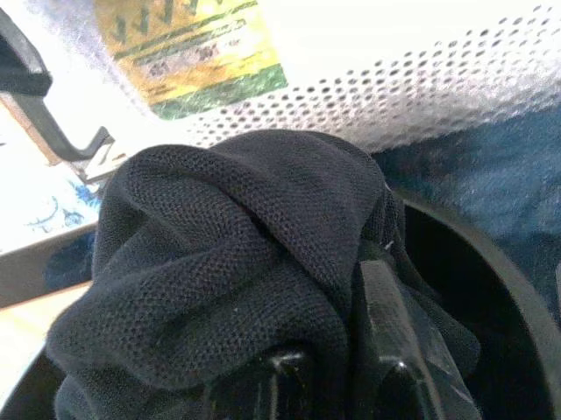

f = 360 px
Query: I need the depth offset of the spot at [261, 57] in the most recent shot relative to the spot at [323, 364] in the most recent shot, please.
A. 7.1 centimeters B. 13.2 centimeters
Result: B
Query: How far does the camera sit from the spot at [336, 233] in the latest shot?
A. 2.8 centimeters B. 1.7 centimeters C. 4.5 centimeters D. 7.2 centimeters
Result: D
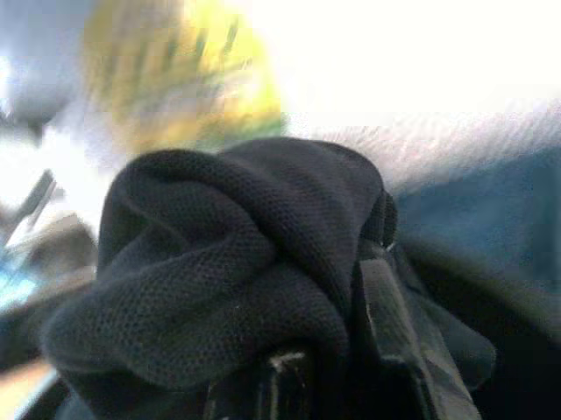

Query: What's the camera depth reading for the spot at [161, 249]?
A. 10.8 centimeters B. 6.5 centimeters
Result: B
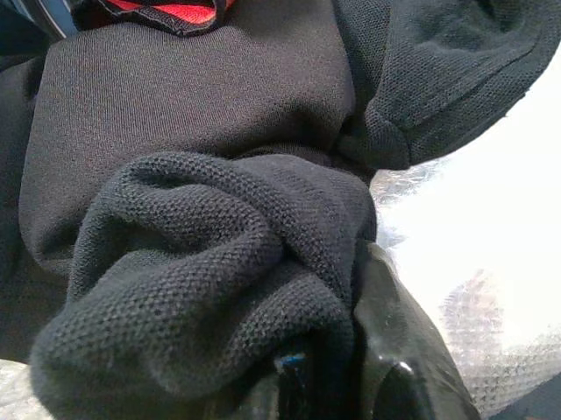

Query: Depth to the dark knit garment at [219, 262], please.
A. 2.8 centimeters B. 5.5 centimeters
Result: B
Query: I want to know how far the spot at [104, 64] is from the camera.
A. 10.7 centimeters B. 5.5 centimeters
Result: A
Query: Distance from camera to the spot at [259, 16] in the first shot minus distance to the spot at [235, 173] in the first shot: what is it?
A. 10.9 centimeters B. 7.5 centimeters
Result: A
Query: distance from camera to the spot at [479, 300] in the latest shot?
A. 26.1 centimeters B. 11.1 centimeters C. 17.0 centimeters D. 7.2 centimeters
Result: C
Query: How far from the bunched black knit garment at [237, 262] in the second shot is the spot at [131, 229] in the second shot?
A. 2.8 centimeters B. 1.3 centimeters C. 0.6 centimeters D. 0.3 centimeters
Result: A
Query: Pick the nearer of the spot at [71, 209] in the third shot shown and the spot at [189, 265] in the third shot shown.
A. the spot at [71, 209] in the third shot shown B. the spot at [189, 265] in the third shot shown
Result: B
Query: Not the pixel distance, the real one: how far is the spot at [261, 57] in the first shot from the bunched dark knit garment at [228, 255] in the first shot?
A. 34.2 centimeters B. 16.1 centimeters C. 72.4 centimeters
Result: B
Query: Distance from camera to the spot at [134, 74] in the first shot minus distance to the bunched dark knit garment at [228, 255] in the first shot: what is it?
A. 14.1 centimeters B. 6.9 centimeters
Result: A
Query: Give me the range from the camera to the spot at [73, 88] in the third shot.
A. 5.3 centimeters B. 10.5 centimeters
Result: B
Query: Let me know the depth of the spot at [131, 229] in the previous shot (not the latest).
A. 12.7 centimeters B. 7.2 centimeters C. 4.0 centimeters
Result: B
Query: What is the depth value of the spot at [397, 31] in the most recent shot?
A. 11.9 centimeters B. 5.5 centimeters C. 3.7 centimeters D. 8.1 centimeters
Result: A
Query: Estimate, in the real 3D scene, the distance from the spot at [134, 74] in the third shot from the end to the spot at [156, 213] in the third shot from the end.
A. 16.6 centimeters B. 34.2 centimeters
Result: A
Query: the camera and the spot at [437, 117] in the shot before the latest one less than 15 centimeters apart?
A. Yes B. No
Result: B
